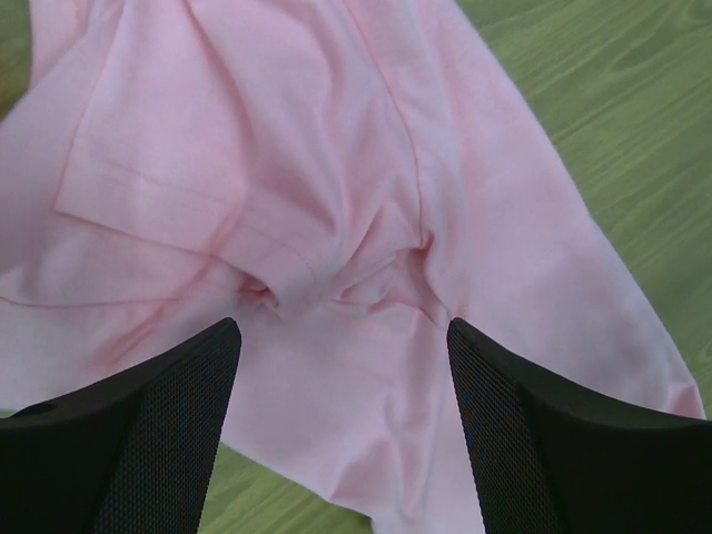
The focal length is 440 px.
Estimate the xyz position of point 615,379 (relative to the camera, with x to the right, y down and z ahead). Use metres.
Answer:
(0.165, 0.069, 0.277)

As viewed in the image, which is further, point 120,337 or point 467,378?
point 120,337

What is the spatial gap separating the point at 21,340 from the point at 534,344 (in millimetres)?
249

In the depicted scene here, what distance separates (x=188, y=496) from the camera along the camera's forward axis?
0.105 metres

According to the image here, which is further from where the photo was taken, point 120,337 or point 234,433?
point 234,433

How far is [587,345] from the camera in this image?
263mm

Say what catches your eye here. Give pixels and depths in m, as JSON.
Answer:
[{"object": "pink t-shirt", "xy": [335, 168], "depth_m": 0.189}]

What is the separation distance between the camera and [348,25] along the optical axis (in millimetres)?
186

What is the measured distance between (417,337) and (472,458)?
0.110 metres

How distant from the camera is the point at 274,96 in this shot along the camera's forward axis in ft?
0.592

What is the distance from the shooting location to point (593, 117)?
9.12 inches

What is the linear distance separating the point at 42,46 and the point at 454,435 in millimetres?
258

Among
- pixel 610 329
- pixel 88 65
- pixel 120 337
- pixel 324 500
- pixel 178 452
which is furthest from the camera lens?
pixel 610 329

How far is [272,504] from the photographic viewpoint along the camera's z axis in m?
0.221

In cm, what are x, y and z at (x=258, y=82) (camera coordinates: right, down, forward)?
(-4.1, -7.8, 17.8)

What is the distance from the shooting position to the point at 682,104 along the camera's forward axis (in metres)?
0.248

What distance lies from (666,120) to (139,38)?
273 mm

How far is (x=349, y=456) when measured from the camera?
0.226 meters
